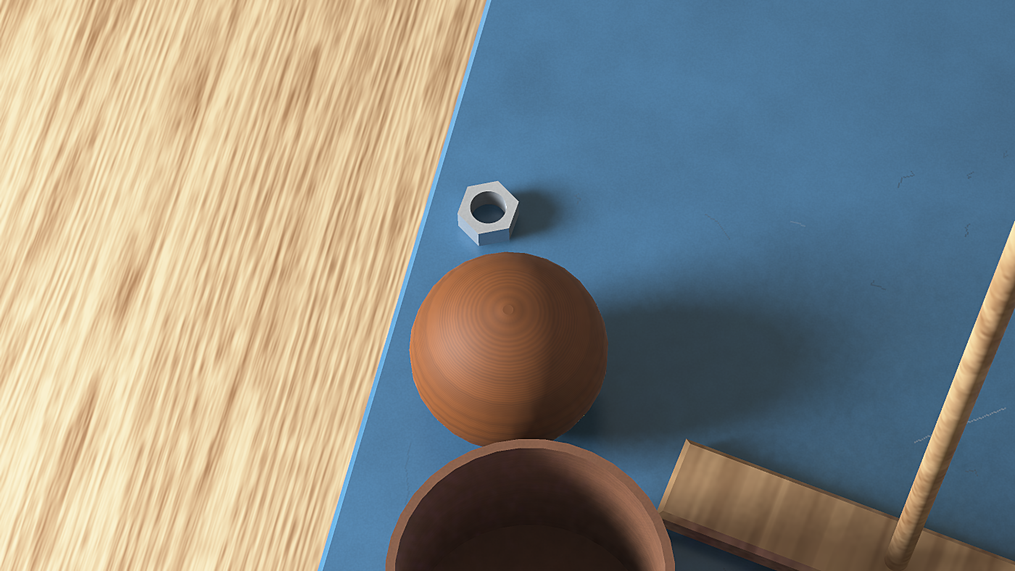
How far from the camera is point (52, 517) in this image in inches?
67.82

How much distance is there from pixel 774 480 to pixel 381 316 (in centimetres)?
94.6

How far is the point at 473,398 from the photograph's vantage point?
2.709ft

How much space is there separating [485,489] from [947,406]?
0.555 ft

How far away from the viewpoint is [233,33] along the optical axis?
1882 mm

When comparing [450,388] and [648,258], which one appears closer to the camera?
[450,388]

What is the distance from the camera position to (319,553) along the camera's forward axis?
1710 mm

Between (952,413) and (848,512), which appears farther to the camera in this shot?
(848,512)

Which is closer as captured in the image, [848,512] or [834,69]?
[848,512]

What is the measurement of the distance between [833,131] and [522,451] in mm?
203

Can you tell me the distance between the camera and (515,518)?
85.2cm

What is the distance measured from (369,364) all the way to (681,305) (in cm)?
88.7

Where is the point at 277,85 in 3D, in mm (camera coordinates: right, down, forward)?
(-169, -146, 1863)

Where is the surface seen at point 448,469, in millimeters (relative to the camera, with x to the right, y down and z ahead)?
(-18, 57, 791)

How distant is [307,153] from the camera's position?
183.9 centimetres

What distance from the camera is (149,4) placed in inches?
74.55

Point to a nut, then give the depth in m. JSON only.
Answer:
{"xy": [488, 197], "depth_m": 0.909}

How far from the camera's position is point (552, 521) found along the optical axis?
2.798 ft
